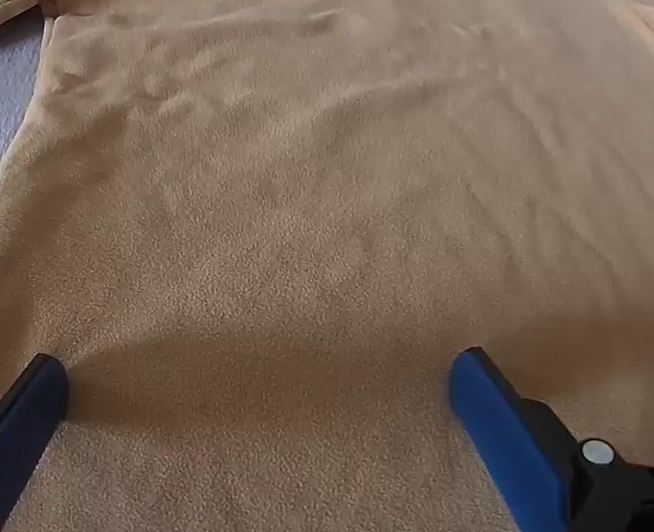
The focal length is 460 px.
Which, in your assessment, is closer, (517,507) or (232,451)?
(517,507)

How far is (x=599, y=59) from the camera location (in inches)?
8.48

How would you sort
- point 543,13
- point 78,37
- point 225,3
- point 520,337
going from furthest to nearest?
point 543,13 > point 225,3 > point 78,37 > point 520,337

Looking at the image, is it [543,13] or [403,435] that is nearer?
[403,435]

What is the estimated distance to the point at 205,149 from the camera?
0.479ft

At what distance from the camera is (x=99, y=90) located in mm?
152

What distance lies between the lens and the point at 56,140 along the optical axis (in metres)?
0.13

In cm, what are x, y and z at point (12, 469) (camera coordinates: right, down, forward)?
(-6.0, 4.3, 7.0)

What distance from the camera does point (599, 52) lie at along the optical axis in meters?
0.22

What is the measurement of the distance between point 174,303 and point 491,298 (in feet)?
0.30

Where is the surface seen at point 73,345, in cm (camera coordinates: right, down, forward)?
(-6.6, 2.2, 10.9)

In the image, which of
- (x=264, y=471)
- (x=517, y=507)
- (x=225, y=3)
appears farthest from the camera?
(x=225, y=3)

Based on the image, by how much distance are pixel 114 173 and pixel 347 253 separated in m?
0.08

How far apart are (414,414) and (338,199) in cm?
6.8

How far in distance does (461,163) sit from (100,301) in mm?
126

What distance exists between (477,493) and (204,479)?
0.07 m

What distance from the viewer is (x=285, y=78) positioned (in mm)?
168

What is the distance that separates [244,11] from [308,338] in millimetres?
159

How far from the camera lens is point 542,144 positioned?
0.17m

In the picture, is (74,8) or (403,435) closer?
(403,435)

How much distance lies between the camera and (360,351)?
0.393 ft

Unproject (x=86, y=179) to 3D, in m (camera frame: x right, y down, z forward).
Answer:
(-0.076, -0.027, 0.131)

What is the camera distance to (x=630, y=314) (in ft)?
0.44
